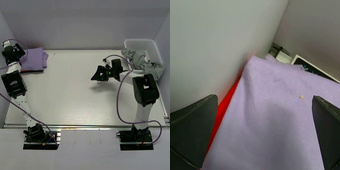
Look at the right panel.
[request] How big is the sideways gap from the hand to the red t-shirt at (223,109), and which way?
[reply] 5.1 cm left
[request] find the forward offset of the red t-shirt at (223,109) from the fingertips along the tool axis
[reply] 2.1 cm
